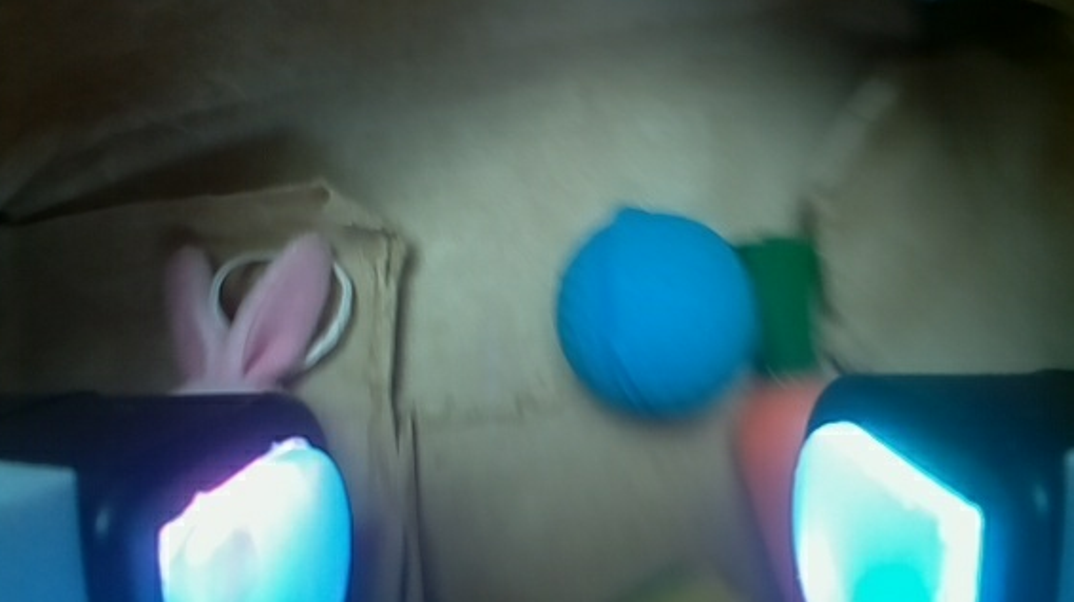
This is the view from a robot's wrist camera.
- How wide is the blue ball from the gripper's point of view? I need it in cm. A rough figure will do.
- 4 centimeters
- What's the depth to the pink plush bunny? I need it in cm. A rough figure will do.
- 12 centimeters
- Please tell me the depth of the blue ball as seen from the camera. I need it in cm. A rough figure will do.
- 11 centimeters
